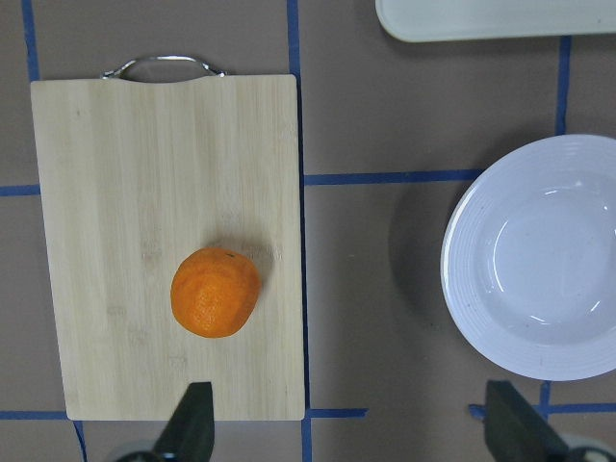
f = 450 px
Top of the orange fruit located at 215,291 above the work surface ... 3.1 inches.
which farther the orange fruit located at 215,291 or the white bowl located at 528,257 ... The white bowl.
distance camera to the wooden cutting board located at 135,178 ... 16.3 inches.
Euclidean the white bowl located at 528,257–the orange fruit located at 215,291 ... 11.4 inches.
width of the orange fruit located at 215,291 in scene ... 2.8 inches.
